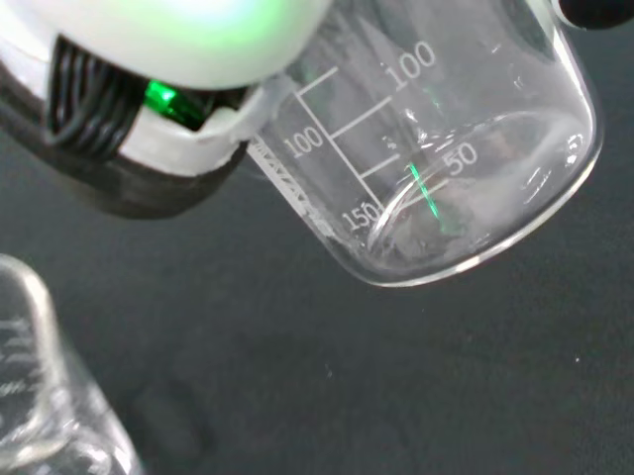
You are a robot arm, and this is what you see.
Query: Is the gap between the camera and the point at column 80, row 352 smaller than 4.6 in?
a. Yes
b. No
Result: b
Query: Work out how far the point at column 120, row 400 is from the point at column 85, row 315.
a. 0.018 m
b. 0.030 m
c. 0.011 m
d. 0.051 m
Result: d
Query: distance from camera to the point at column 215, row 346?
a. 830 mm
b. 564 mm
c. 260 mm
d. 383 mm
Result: c
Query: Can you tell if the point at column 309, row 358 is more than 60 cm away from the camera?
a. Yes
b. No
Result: b
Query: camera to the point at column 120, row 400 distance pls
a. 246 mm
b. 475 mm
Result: a
